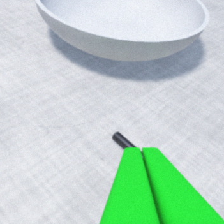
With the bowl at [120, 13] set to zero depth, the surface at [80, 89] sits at -7.6 cm.
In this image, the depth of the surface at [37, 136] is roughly 13.4 cm.
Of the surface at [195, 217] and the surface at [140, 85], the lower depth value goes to the surface at [195, 217].
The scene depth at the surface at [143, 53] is 15.8 cm.
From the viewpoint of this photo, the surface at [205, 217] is 6.2 cm away.
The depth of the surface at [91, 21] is 22.3 cm.
